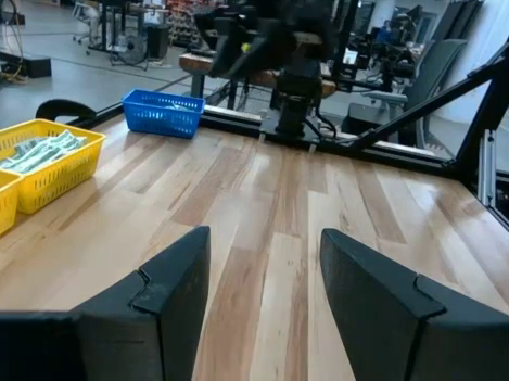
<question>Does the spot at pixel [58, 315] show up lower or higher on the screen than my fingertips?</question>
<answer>lower</answer>
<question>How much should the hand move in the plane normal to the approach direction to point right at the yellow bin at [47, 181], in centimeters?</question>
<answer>22.8 cm left, 7.3 cm down</answer>
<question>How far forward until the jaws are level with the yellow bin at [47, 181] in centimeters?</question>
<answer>roughly 28.2 cm</answer>
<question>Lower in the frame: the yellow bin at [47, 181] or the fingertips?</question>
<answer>the fingertips</answer>
